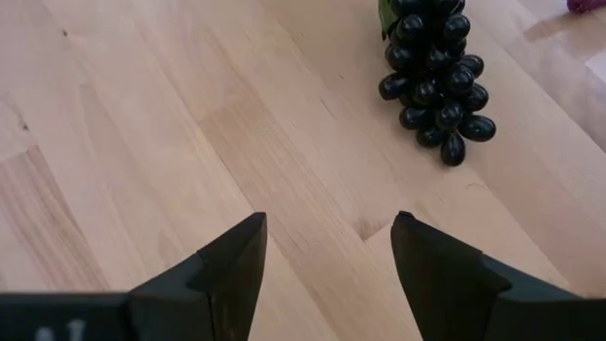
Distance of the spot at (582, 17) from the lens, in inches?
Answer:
about 10.5 in
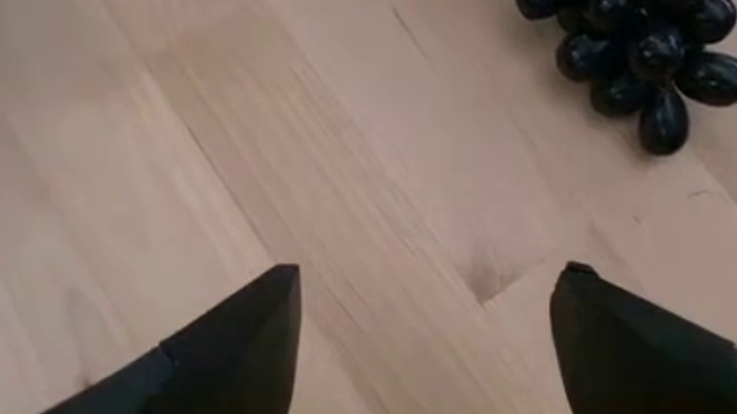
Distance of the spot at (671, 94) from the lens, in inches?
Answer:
about 8.0 in
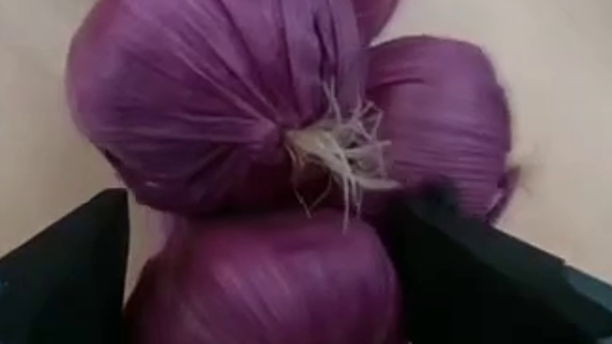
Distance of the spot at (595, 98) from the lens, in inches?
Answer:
about 6.2 in
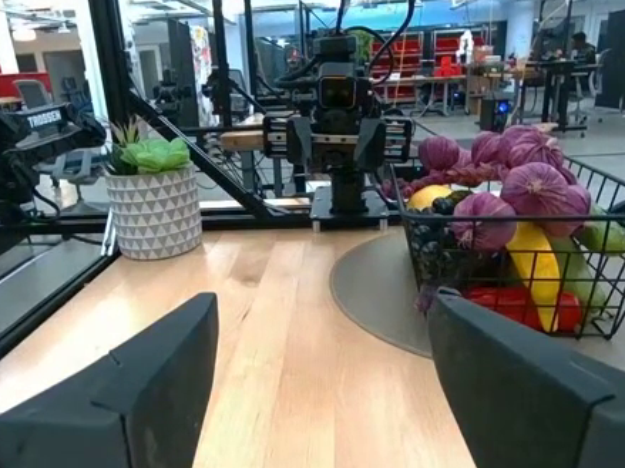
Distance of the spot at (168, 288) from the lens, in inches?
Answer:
about 23.0 in
